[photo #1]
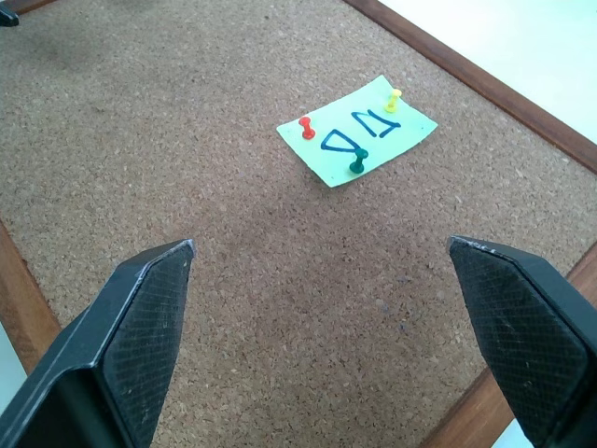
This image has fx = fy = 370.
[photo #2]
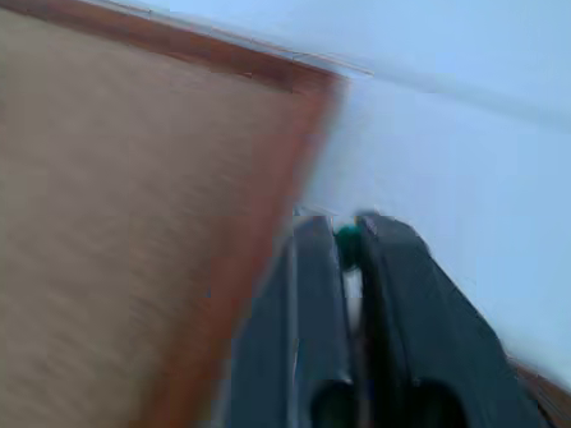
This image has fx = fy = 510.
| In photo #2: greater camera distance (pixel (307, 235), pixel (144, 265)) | pixel (144, 265) |
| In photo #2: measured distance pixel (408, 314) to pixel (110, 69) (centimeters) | 22.1 |
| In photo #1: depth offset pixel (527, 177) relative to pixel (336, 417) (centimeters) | 5.6 |
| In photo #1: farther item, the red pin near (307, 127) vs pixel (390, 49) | pixel (390, 49) |
